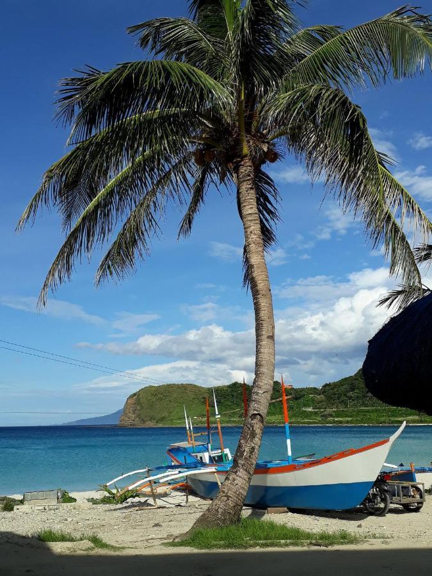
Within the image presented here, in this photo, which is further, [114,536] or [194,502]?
[194,502]

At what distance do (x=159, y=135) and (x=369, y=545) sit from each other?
23.7 feet

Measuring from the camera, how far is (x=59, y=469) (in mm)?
36406

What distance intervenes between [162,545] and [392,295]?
11.8 metres

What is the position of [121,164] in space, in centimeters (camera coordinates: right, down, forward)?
(-162, -213, 964)

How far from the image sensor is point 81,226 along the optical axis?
10289 millimetres

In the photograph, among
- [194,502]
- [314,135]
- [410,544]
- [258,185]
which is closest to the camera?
[410,544]

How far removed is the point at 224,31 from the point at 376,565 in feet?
31.0

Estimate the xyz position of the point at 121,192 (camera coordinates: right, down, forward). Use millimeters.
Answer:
(-1725, -1754, 10266)

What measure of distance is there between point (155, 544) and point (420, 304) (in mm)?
6617

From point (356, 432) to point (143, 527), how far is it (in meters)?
61.0

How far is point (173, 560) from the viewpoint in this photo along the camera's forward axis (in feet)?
24.1

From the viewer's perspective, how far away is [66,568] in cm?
714

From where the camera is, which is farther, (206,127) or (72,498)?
(72,498)

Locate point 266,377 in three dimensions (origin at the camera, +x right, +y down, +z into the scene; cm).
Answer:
(83, 147, 921)

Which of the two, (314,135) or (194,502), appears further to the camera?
(194,502)

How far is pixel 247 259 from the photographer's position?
32.6 feet

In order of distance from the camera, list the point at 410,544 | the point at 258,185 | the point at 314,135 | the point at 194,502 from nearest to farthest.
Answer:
the point at 410,544, the point at 314,135, the point at 258,185, the point at 194,502

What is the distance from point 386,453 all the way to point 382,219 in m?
4.73

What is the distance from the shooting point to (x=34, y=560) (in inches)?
307

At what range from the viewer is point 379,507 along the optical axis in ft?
39.2

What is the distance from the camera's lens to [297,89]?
8.99 metres

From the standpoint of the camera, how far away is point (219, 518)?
876 cm
